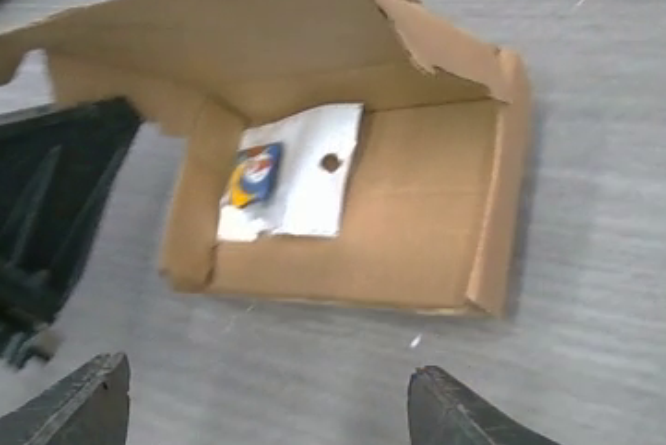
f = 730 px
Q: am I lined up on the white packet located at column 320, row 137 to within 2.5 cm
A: No
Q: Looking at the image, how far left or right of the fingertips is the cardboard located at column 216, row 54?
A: 1.8 cm to the left
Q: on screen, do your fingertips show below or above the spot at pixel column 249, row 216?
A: Below
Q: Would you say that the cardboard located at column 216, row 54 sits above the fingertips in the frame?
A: Yes
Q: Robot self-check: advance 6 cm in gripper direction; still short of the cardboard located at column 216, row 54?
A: Yes
